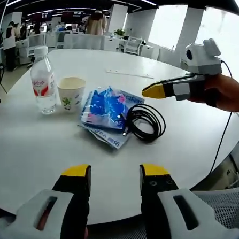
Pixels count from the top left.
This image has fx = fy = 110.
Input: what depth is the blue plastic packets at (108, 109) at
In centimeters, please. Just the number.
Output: 25.8
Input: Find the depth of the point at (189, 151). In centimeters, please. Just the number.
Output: 27.6
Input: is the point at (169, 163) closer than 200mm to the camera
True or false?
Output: False.
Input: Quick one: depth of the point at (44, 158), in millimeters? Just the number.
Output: 182
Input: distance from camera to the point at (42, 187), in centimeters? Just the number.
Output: 13.9
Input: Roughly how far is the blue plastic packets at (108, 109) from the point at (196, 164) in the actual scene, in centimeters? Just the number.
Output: 28.7
